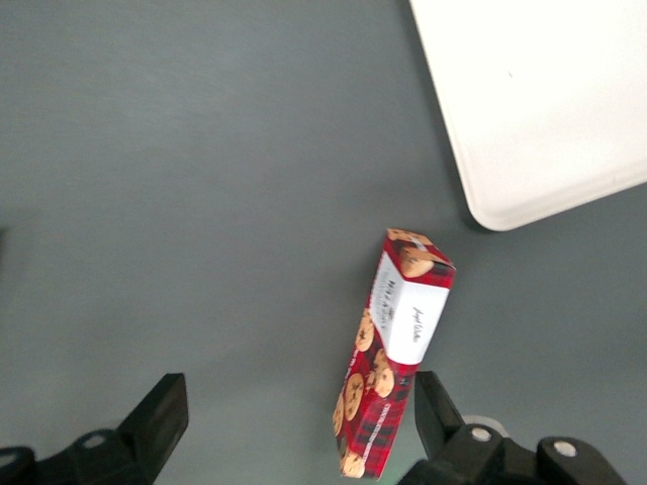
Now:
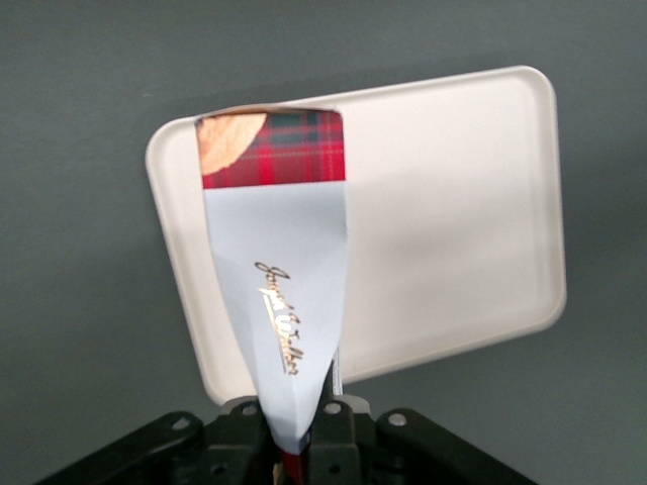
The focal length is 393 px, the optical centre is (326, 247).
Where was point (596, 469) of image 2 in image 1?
out of view
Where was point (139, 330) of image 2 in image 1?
[405, 175]
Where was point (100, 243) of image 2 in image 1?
[369, 88]
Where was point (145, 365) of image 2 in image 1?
[411, 208]
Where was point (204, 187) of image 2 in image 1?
moved
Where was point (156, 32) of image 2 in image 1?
out of view
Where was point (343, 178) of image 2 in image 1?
moved
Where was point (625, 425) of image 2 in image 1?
out of view
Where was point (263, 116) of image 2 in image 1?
moved
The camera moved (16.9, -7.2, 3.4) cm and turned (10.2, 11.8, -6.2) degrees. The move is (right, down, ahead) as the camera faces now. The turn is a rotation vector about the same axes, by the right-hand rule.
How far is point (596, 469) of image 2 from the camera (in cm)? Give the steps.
In image 1: out of view, so can't triangulate
Depth by eye ≈ 47.0 cm
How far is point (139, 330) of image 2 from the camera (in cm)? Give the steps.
In image 1: (405, 175)
Lens distortion: small
Without the rotation = (405, 175) rotated by (-10.2, -11.8, 6.2) degrees = (326, 251)
Parallax in x = 326 - 139 = 187 px
Pixels from centre = 326 - 326 = 0 px
Depth = (focal length × move right - pixels from centre × move ahead) / parallax = (393 × 16.9 - 0 × 3.4) / 187 = (6641.7 - 0) / 187 = 6641.7 / 187 = 35.5 cm
